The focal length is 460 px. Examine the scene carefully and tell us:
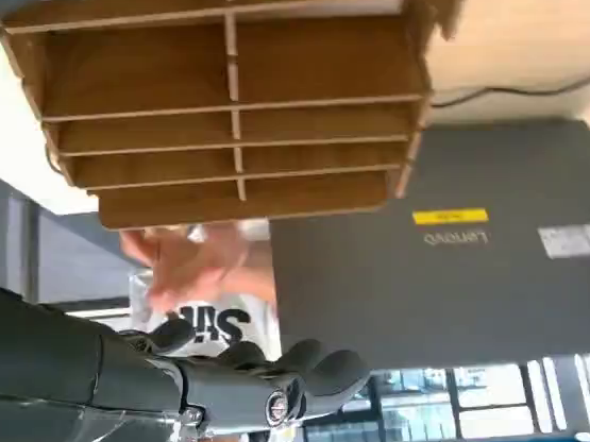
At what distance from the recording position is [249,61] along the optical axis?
0.848ft

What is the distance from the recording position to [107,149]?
25.7 centimetres

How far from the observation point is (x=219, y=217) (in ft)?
1.039

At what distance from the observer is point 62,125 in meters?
0.255

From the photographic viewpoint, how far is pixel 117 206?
1.005 ft

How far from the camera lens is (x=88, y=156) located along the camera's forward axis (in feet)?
0.919

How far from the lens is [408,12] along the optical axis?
0.269 m
